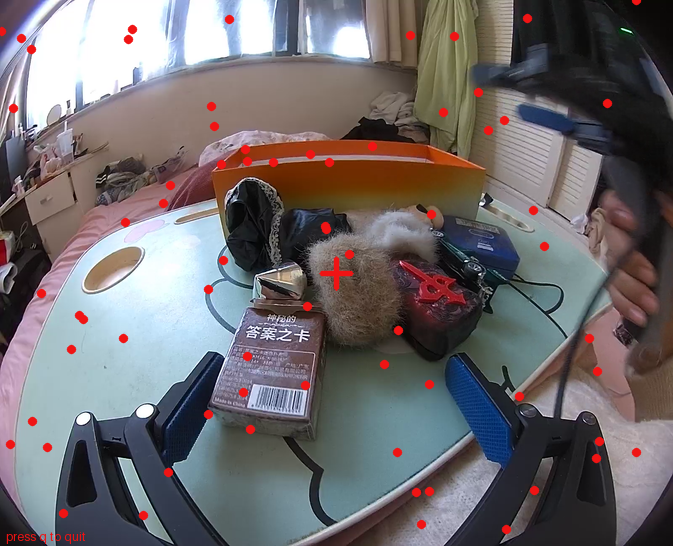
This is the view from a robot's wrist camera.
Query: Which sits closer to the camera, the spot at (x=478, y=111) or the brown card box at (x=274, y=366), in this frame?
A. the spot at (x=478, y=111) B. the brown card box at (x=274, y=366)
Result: B. the brown card box at (x=274, y=366)
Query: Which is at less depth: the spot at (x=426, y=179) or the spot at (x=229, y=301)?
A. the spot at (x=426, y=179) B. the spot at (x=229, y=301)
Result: B. the spot at (x=229, y=301)
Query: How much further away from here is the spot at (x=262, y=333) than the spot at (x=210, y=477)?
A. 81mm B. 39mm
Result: B. 39mm
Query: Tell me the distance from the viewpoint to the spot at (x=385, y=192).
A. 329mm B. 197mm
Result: B. 197mm
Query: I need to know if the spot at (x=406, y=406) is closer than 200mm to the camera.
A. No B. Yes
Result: B. Yes
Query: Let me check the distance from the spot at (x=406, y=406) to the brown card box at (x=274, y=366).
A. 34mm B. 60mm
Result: B. 60mm
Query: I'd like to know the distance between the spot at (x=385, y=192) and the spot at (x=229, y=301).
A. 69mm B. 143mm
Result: B. 143mm
